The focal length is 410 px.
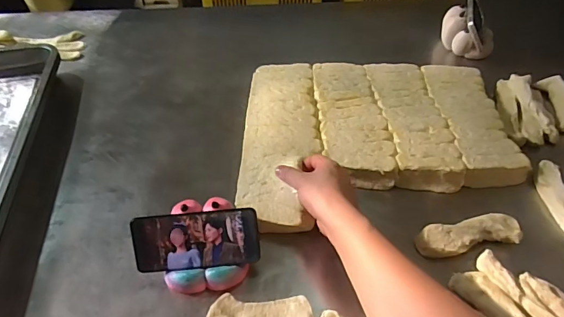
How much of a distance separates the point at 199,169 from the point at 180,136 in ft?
0.323

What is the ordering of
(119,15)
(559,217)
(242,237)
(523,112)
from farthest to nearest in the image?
(119,15), (523,112), (559,217), (242,237)

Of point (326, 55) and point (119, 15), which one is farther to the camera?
point (119, 15)

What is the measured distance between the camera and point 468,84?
0.775 m

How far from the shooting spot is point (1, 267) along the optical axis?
603mm

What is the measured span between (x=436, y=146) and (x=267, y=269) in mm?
336

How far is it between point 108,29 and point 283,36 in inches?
17.28

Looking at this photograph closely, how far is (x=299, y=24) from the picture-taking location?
1.033 meters

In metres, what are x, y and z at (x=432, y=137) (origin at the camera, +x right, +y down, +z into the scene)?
(0.250, -0.035, 0.679)

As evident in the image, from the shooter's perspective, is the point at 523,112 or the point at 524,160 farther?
the point at 523,112

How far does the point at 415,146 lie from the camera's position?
2.184 feet

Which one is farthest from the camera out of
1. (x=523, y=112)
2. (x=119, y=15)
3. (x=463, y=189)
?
(x=119, y=15)

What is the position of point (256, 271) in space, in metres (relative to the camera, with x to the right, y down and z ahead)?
(-0.035, 0.159, 0.572)

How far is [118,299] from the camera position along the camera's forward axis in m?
0.538

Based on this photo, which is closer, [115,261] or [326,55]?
[115,261]

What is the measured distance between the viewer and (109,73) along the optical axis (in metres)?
0.891

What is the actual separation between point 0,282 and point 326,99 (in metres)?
0.585

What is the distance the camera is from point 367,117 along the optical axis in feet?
2.347

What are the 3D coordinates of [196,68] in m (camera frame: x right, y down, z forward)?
(-0.189, -0.199, 0.906)

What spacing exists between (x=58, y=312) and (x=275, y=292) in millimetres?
281

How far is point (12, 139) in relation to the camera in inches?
29.47

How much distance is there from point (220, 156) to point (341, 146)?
211mm

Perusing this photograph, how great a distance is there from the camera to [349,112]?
2.363 ft
